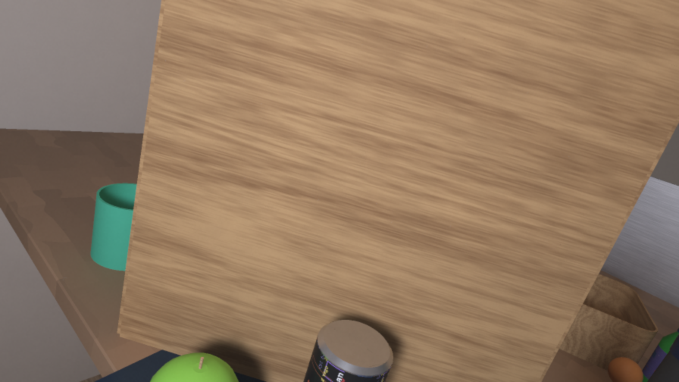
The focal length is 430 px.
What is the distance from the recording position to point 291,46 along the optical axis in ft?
1.167

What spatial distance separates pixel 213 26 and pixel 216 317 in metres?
0.279

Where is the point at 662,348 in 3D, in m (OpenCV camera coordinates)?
(0.471, 0.229, 0.632)

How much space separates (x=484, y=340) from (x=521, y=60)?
258 millimetres

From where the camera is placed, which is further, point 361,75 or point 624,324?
point 624,324

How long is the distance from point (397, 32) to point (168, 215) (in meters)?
0.265

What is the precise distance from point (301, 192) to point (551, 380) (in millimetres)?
467

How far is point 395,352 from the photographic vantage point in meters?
0.431

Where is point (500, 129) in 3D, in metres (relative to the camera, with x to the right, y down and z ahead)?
(0.133, -0.051, 0.358)

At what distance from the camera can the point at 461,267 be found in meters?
0.397

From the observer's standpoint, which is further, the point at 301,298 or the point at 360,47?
the point at 301,298

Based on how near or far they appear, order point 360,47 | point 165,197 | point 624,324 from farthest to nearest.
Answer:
1. point 624,324
2. point 165,197
3. point 360,47

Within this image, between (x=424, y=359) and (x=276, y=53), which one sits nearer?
(x=276, y=53)

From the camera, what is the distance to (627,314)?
767 millimetres

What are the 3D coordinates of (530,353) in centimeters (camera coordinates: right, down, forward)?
(18.3, 15.6, 41.6)

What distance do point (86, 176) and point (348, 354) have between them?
67.2 centimetres

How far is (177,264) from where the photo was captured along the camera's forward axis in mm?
427

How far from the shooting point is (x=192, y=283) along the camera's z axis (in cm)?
43.2

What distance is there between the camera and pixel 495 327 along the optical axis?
0.412m

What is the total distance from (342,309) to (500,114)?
0.755 feet

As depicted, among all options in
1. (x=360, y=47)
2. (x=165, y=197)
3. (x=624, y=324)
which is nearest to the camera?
(x=360, y=47)

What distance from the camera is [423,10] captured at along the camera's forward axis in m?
0.338

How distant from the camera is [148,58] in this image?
41.43 inches
